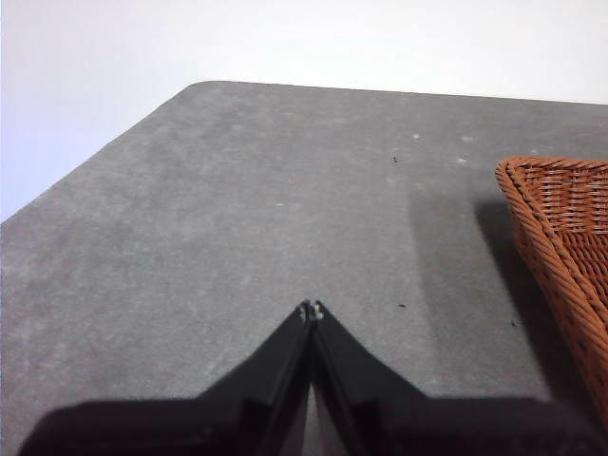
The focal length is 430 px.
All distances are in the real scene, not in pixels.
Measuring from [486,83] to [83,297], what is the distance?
68.0 cm

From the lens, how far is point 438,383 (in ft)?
0.83

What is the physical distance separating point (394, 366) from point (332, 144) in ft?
1.12

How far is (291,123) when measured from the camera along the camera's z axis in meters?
0.60

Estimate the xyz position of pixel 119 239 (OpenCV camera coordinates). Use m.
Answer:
(-0.160, 0.009, 0.361)

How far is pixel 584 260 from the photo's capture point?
1.107 ft

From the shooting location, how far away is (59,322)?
0.28m

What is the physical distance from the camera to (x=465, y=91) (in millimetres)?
732

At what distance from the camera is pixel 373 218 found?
15.70 inches

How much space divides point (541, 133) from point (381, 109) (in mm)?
223

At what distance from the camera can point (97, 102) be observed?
78.7 cm

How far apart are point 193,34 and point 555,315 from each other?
680 millimetres

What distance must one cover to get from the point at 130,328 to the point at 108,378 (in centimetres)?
3.9

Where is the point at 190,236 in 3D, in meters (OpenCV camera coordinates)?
(-0.103, 0.006, 0.369)

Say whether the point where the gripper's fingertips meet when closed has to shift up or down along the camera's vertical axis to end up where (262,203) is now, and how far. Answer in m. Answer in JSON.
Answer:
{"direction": "up", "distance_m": 0.051}

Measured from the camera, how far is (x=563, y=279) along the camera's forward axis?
236mm

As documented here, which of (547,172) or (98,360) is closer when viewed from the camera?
(98,360)

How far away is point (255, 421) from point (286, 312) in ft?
0.78

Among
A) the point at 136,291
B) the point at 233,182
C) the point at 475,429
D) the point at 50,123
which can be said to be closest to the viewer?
the point at 475,429

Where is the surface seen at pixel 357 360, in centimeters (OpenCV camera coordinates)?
(1.0, 2.8, 9.3)

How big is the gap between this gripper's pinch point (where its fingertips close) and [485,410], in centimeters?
8.1

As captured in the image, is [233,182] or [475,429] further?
[233,182]

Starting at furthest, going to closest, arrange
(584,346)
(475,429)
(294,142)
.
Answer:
(294,142), (584,346), (475,429)

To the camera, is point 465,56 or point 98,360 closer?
point 98,360

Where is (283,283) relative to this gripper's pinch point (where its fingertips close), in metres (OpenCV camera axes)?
(-0.021, 0.014, 0.188)

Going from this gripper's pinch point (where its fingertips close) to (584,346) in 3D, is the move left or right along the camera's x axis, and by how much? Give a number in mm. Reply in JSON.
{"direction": "right", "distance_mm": 134}

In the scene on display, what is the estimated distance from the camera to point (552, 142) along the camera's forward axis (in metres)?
0.57
